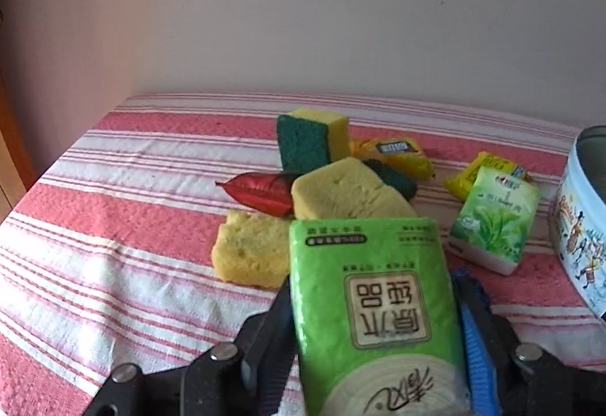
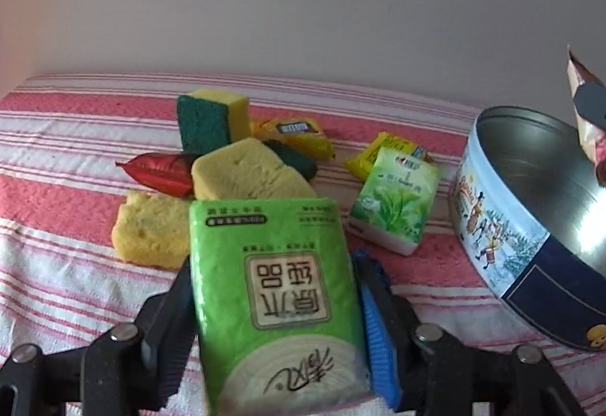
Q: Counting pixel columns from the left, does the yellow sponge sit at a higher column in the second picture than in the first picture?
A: no
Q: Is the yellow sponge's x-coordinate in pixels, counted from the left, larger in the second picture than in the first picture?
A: no
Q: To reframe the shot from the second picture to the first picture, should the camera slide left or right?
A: left
